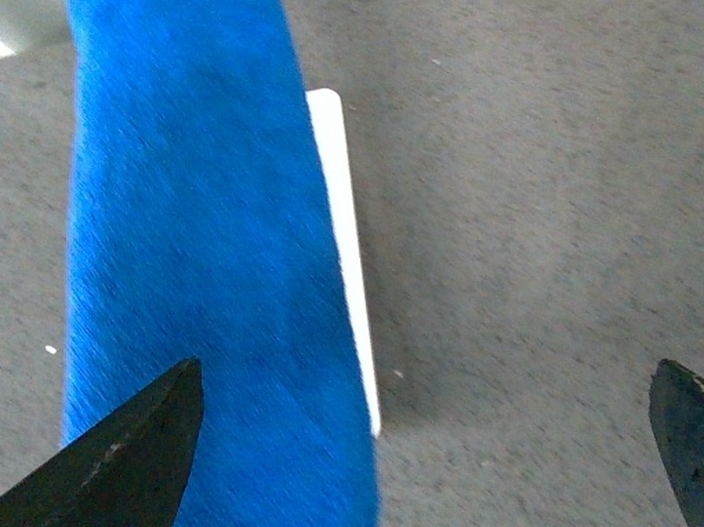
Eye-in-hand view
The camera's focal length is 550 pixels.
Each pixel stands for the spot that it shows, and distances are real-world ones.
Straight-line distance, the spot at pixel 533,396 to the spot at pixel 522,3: 30.2 cm.
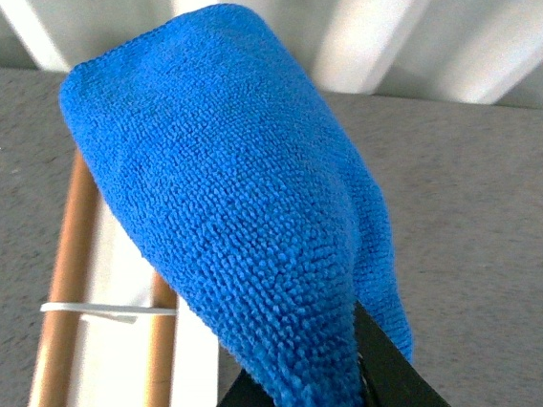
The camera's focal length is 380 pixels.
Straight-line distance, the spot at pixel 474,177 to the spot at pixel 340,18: 22.3 cm.
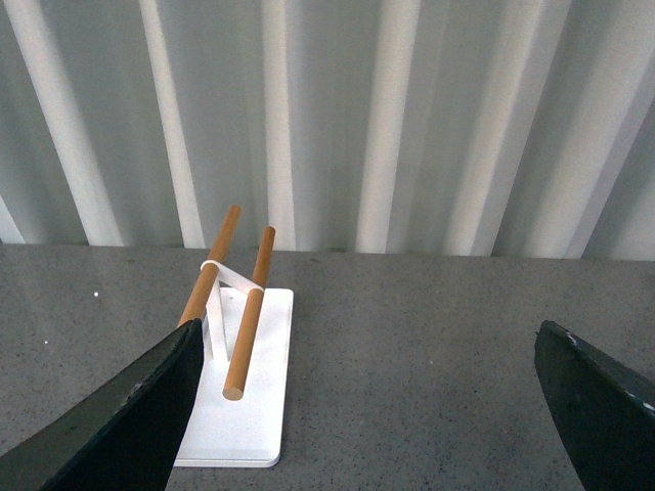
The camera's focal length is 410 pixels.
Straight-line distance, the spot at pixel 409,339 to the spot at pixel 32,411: 41.4 cm.
